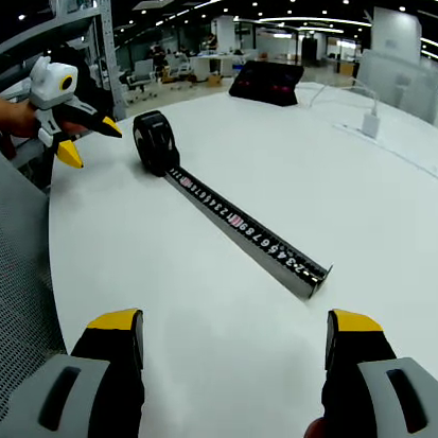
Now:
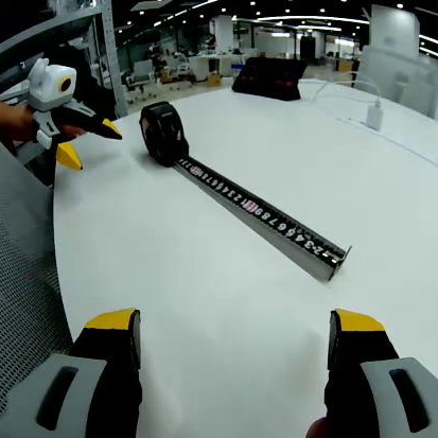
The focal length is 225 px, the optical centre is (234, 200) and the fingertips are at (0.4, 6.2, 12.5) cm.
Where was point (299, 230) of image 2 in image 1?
[282, 247]
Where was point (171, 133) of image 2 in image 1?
[161, 143]
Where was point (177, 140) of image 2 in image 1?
[168, 150]
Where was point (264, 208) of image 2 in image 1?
[249, 223]
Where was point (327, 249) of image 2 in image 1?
[308, 267]
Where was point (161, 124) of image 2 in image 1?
[152, 134]
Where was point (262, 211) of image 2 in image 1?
[247, 226]
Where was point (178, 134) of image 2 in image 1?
[169, 143]
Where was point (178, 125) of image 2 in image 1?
[169, 135]
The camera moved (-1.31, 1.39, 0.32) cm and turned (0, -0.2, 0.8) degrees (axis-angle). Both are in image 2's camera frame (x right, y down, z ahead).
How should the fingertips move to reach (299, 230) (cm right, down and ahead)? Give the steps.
Same point in image 1: (282, 247)
Lens distortion: small
Corrected for the turn = (282, 247) rotated by (0, 0.2, -0.8) degrees = (283, 246)
Parallax in x = 283 - 299 = -16 px
Pixels from centre = 283 - 234 = 49 px
Depth = (focal length * move right - pixels from centre * move ahead) / parallax = (225 * (-1.31) - 49 * 0.32) / (-16) = (-294.75 - 15.68) / (-16) = -310.43 / (-16) = 19.4 cm
Right of the camera ~ 5.8 cm
Down from the camera ~ 2.7 cm
From the fingertips = (right, down, depth) - fingertips = (5.8, 2.7, 19.4) - (0.4, 6.2, 12.5) = (5.4, -3.5, 6.9) cm
Between the fingers? no
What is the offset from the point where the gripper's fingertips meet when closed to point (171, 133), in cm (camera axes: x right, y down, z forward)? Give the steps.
Same point in image 1: (161, 143)
Lens distortion: too large to triangulate
Depth by eye ~ 29.1 cm
Right of the camera ~ -8.7 cm
Down from the camera ~ -9.2 cm
From the fingertips = (right, down, depth) - fingertips = (-8.7, -9.2, 29.1) - (0.4, 6.2, 12.5) = (-9.1, -15.4, 16.6) cm
Between the fingers? no
